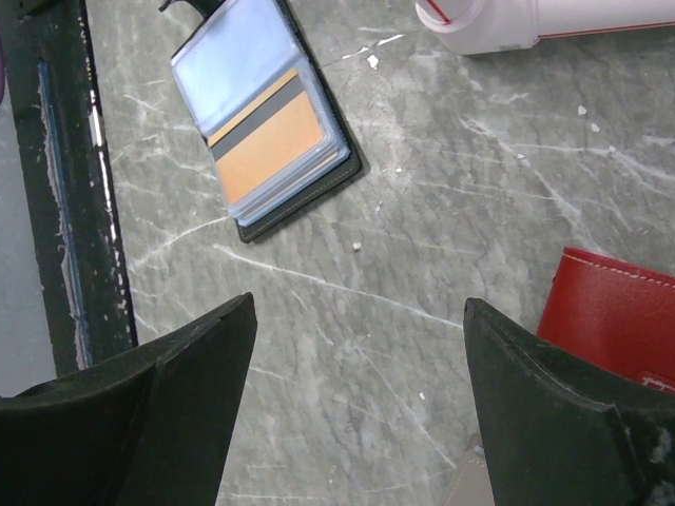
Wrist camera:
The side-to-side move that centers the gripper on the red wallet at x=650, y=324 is 5 inches right.
